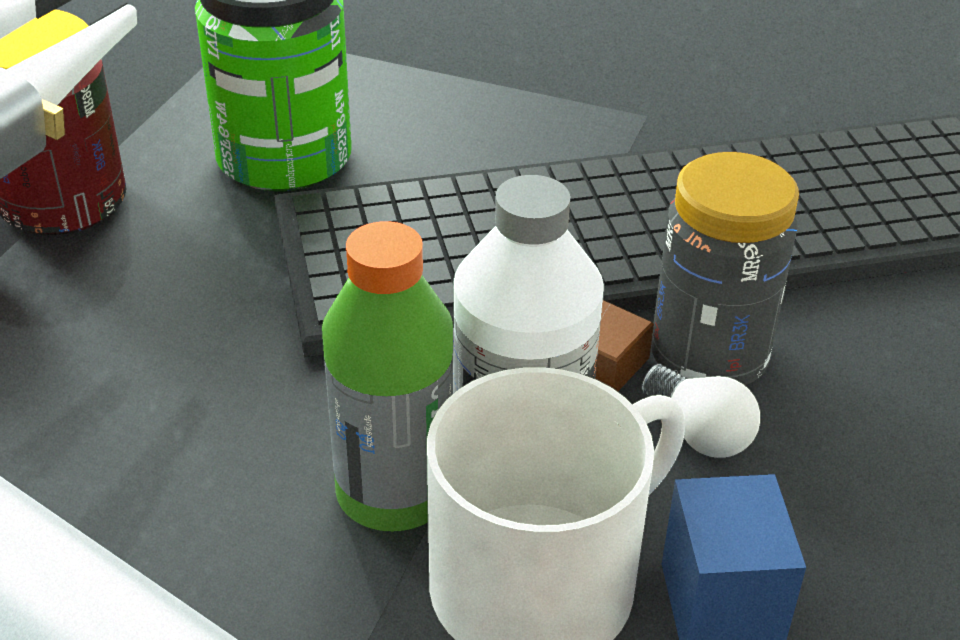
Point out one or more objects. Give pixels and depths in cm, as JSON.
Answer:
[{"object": "jar", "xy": [724, 267], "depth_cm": 60.8}, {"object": "block", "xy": [731, 559], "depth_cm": 51.5}]

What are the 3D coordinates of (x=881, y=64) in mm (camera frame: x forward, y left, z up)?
(914, -276, 176)

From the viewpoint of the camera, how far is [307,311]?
68.5 centimetres

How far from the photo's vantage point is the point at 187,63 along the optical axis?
0.901 meters

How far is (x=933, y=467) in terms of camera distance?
62.8cm

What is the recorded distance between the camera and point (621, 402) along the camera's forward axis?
53.5cm

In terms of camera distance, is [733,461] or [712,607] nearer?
[712,607]

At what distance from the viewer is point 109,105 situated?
0.740m

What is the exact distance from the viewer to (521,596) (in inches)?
20.05

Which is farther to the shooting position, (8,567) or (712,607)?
(712,607)

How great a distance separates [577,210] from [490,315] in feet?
0.727

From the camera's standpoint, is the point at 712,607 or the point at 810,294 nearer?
the point at 712,607

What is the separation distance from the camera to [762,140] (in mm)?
808

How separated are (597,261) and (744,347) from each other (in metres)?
0.110

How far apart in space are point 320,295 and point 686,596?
259 millimetres

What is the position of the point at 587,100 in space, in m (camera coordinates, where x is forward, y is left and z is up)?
(0.873, -0.071, 0.144)

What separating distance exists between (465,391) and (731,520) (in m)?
0.118

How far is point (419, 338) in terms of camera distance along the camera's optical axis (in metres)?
0.531
